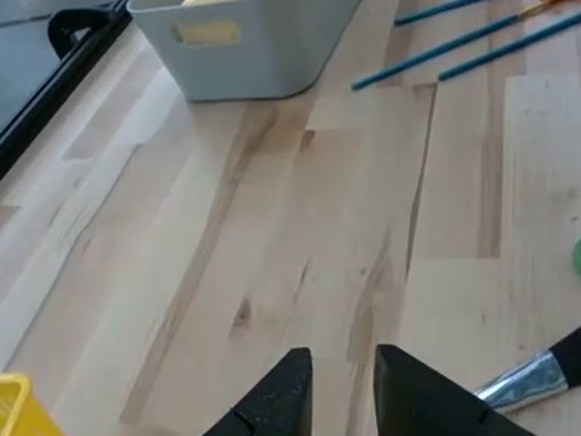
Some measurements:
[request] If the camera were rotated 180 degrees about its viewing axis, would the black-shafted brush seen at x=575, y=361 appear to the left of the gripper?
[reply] yes
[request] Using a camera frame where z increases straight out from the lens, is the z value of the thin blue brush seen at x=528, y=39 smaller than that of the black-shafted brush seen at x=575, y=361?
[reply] no
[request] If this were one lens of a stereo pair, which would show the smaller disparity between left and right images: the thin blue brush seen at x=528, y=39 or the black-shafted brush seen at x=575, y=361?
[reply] the thin blue brush
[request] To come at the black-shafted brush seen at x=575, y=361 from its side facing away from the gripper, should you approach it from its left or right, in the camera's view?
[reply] right
